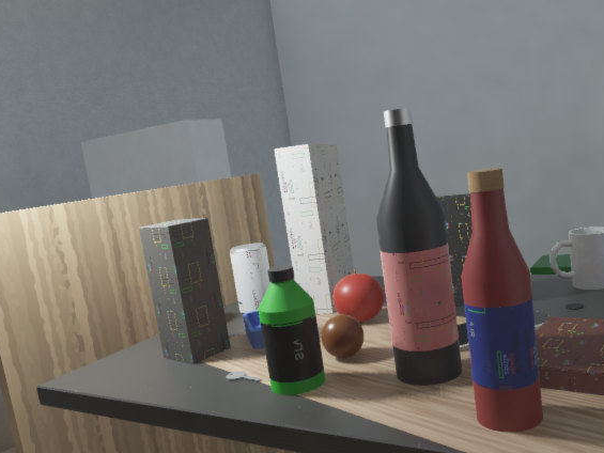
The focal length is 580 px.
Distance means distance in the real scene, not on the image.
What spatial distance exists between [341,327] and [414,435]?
0.225 metres

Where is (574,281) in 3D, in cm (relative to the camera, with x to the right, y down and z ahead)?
(44.0, 8.9, 90.5)

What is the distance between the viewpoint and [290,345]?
0.654 metres

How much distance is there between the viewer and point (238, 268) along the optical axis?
3.437 feet

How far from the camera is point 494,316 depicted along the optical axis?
1.595 ft

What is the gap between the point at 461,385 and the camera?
0.611 m

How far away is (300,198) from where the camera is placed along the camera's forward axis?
96.5 cm

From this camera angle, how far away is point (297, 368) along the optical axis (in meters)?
0.657

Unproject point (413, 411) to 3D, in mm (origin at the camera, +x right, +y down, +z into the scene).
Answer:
(111, 185, 568)

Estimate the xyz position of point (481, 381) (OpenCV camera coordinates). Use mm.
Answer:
(161, 140, 506)

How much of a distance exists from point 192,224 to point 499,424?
0.503 m

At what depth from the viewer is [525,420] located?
1.621 feet

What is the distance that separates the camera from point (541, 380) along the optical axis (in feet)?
1.872

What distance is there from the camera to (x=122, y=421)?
1022 mm
